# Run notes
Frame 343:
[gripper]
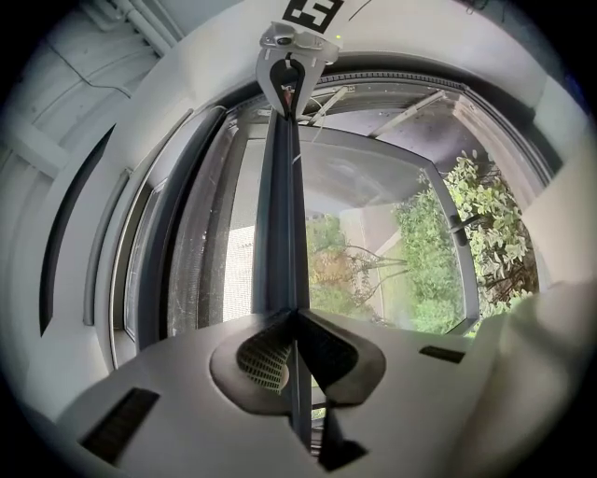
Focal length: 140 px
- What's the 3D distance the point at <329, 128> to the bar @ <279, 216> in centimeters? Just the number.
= 42.3
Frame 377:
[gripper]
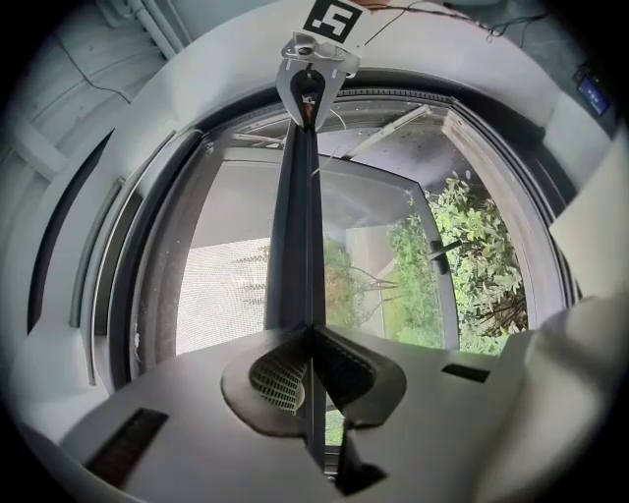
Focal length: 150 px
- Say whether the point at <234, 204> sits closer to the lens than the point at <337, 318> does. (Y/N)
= N.
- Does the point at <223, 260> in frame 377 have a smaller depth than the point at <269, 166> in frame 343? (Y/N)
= N.
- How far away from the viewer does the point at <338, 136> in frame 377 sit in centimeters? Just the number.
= 40.2
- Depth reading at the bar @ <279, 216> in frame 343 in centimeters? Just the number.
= 12.8
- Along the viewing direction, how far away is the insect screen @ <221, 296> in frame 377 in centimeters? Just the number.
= 27.8
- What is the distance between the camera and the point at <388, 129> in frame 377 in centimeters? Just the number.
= 34.8
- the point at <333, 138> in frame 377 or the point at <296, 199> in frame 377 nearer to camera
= point at <296, 199> in frame 377
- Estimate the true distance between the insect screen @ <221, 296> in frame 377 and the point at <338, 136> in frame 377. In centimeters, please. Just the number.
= 55.1
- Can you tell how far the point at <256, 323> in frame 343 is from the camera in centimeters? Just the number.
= 7.5
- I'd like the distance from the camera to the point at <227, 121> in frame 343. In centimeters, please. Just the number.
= 30.0
